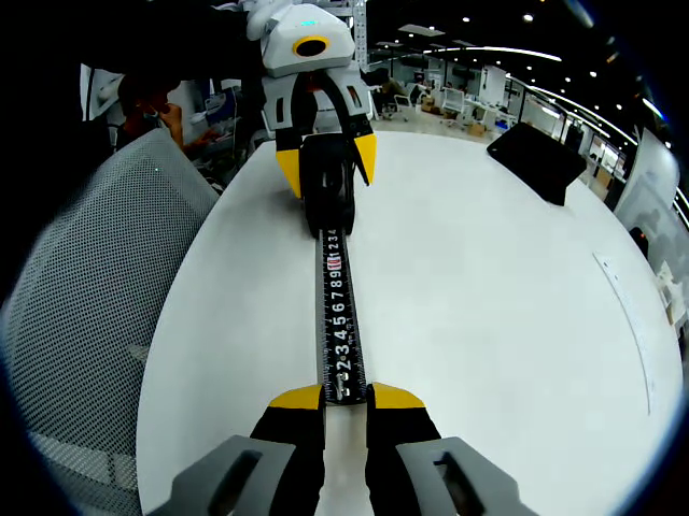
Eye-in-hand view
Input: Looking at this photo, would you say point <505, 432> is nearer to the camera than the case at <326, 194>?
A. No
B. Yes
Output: B
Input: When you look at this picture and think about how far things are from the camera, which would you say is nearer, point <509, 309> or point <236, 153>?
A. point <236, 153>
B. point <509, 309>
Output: B
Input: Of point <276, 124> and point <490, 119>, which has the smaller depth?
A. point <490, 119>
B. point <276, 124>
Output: B
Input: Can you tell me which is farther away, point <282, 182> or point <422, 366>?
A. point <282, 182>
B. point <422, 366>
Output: A
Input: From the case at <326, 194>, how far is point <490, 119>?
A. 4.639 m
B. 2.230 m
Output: A
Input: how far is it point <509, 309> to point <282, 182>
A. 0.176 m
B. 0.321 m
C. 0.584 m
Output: B
